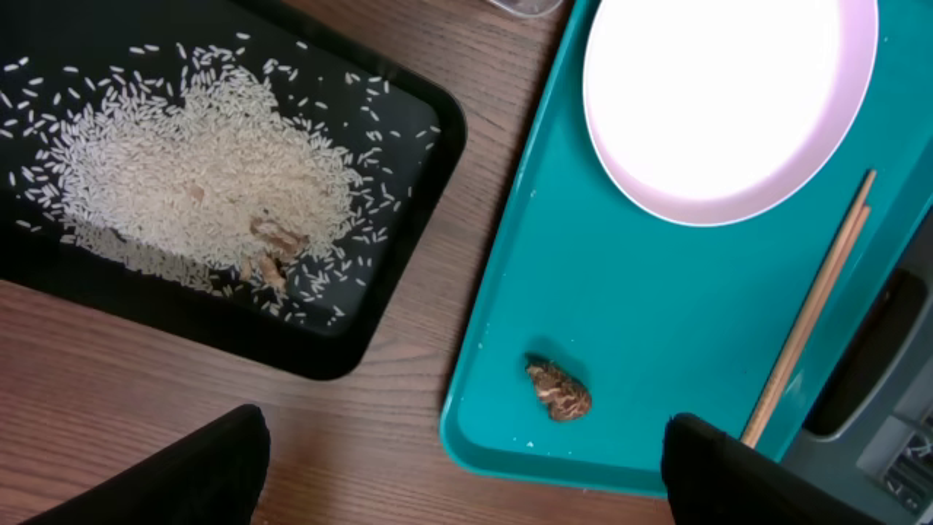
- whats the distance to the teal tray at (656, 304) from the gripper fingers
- approx. 291 millimeters
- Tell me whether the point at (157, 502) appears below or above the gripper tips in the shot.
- below
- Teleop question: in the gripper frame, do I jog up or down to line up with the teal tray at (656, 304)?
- down
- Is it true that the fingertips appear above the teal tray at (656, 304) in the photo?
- no
